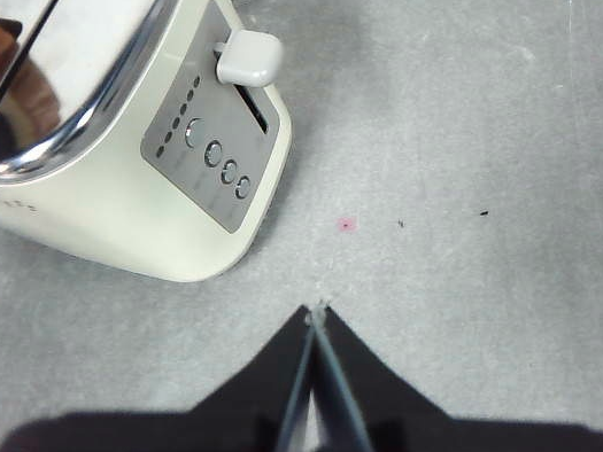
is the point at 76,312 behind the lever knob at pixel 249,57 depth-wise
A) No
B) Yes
B)
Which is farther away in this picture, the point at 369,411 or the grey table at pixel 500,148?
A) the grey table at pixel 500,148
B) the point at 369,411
A)
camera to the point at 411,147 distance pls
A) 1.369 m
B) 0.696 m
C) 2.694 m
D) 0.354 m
D)
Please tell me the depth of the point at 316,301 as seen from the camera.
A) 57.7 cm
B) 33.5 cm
B)
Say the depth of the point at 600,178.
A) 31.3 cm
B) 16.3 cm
A)
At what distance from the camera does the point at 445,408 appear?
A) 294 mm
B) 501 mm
A)
